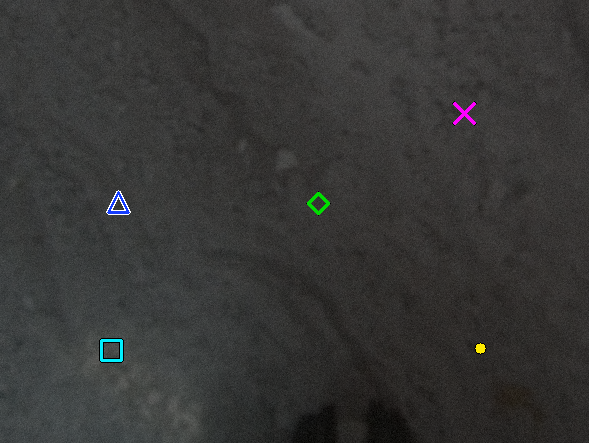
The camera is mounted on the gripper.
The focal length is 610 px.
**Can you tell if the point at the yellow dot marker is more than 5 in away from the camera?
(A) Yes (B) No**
B

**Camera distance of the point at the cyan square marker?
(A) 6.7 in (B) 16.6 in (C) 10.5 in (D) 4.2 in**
D

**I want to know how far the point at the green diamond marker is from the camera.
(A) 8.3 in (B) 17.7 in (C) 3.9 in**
C

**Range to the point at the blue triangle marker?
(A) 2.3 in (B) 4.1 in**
B

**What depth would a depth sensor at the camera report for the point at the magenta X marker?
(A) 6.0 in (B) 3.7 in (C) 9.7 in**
B

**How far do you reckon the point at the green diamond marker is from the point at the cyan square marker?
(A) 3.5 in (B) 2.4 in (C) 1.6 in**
C

